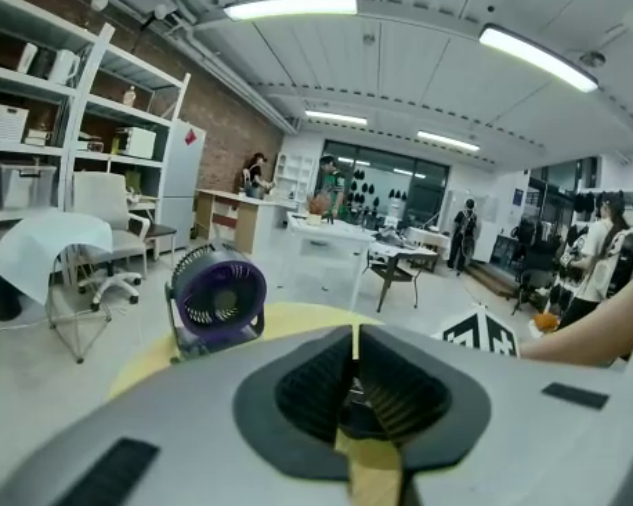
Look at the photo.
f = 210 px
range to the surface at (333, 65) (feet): 7.2
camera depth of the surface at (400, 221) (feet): 13.2
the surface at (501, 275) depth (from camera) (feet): 10.5
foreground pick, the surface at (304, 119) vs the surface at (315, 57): surface at (315, 57)
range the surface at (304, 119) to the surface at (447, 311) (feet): 14.6
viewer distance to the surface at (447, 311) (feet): 7.0
